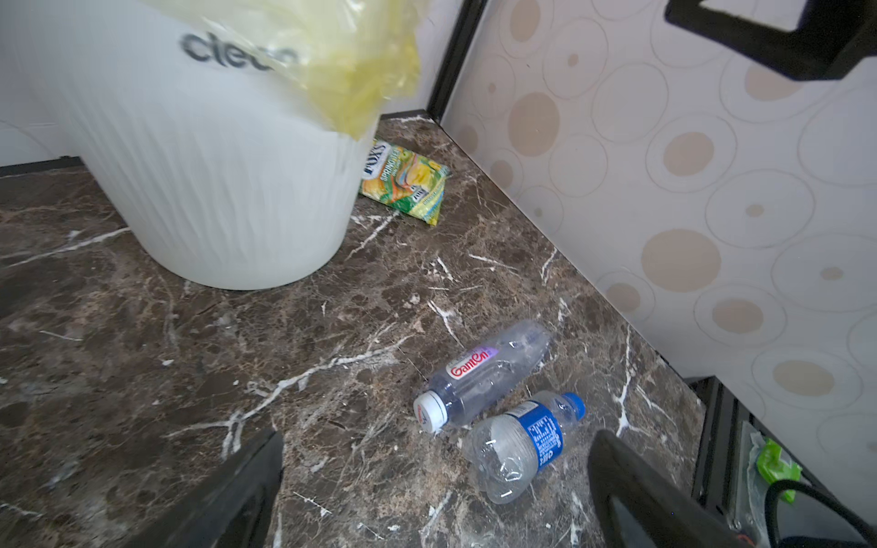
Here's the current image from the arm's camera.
teleop here, will the bottle at (482, 375) fit between the pads at 13 cm open?
A: No
B: Yes
B
Which one's further back, the shiny blue label or the white ribbed bin?
A: the shiny blue label
B: the white ribbed bin
A
Estimate depth: the bottle at (482, 375).
A: 69.4 cm
B: 30.7 cm
C: 20.4 cm
D: 46.1 cm
B
Please compute the straight-line distance between the bottle at (482, 375) and the shiny blue label at (540, 425).
A: 6.9 cm
B: 12.6 cm
A
